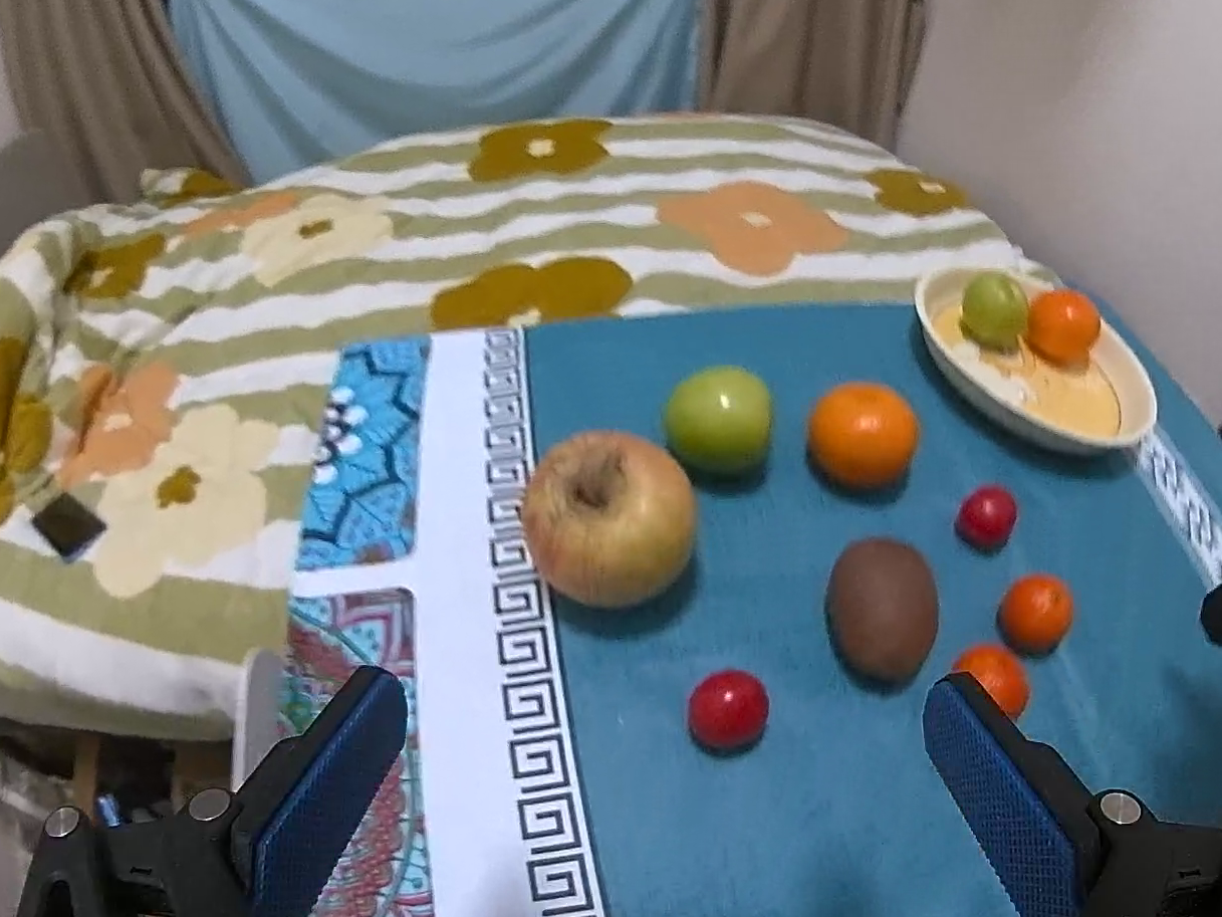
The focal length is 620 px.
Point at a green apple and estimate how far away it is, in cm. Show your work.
Pixel: (719, 415)
Endpoints: (663, 421), (771, 421)
Apparent size = 771 − 663 = 108 px
Real size ≈ 5.2 cm
Distance from the camera = focal length × real size ÷ apparent size = 620 × 5.2 ÷ 108 = 29.9 cm
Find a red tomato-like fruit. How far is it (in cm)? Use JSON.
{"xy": [730, 705], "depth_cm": 21.4}
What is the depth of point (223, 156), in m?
1.064
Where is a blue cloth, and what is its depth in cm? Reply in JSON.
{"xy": [333, 38], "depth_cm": 99.5}
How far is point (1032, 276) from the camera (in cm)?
80.5
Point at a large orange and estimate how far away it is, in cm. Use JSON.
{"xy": [864, 428], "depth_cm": 29.0}
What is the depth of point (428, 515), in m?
0.292
